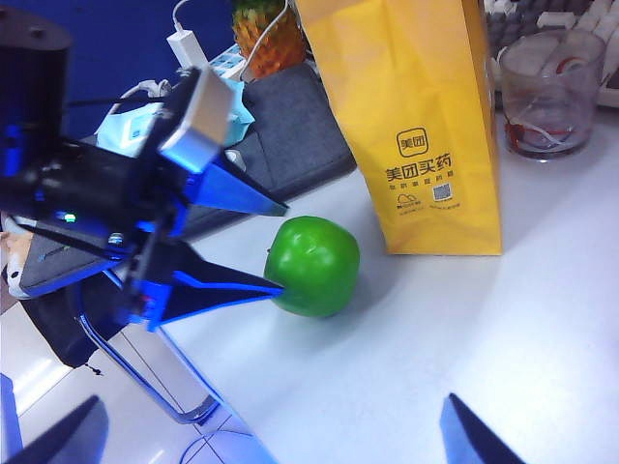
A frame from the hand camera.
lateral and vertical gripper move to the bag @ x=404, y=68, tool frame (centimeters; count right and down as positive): 5.7, -2.8
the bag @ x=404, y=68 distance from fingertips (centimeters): 22.0
